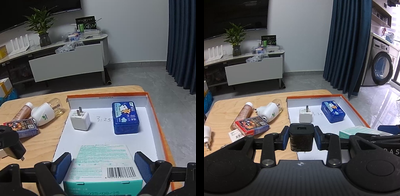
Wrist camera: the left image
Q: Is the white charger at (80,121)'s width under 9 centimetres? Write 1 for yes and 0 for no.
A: 1
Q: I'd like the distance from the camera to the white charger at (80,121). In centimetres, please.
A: 35.5 centimetres
